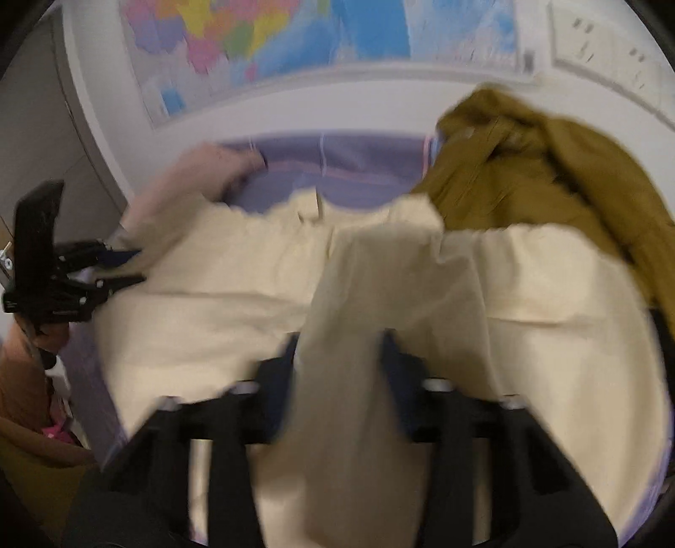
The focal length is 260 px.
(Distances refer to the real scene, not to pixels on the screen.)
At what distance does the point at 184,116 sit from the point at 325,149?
1.478ft

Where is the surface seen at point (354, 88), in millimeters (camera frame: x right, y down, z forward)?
(25, -288, 328)

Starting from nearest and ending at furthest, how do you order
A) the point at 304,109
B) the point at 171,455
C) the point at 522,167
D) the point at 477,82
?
1. the point at 171,455
2. the point at 522,167
3. the point at 477,82
4. the point at 304,109

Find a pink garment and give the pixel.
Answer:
[177,190]

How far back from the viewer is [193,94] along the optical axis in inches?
17.40

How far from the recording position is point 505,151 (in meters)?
0.190

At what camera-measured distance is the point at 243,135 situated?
19.35 inches

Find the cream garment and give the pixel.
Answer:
(253, 274)

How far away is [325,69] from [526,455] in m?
0.466

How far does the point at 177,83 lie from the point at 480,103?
2.195 ft

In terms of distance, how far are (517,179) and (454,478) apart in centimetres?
22.4

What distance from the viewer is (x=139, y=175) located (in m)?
0.857

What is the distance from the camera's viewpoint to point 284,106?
1.315 feet

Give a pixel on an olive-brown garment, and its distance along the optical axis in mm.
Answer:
[527,169], 174 mm

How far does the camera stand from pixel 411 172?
35.7 centimetres

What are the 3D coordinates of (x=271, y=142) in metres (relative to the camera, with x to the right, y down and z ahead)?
(-0.133, -0.263, 0.457)

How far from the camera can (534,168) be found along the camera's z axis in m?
0.170

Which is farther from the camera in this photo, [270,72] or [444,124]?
[270,72]

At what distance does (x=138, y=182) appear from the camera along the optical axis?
0.913 metres

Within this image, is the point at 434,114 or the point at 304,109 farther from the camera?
the point at 304,109
